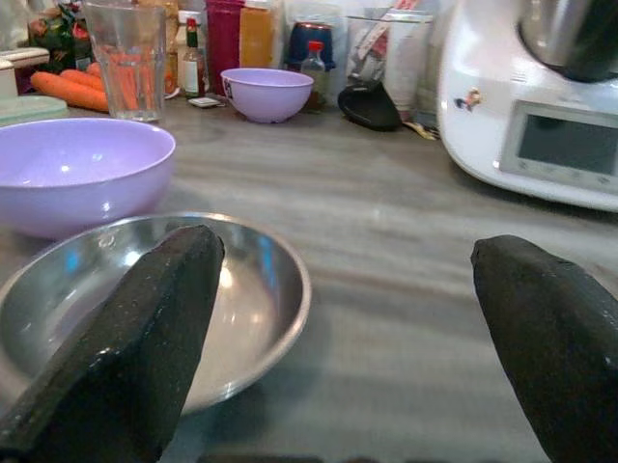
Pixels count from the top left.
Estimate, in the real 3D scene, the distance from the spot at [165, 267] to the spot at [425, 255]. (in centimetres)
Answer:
The spot at [165, 267] and the spot at [425, 255] sit about 26 cm from each other.
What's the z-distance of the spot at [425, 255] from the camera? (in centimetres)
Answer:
The spot at [425, 255] is at a depth of 31 cm.
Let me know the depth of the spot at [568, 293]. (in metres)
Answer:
Relative to the camera, the spot at [568, 293] sits at a depth of 0.07 m.
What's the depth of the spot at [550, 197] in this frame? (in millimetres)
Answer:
Along the camera's viewing axis, the spot at [550, 197] is 391 mm out.
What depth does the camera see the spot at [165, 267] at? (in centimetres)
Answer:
From the viewpoint of this photo, the spot at [165, 267] is 7 cm away.
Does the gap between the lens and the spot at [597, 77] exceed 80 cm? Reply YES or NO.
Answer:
NO
